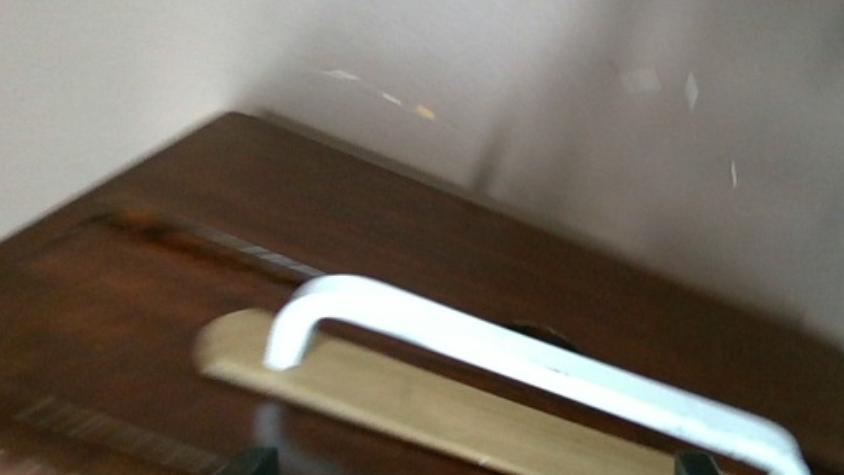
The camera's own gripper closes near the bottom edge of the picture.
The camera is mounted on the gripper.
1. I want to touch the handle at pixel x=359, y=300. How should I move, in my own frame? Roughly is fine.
Left: 3 cm, up: 4 cm and forward: 2 cm.
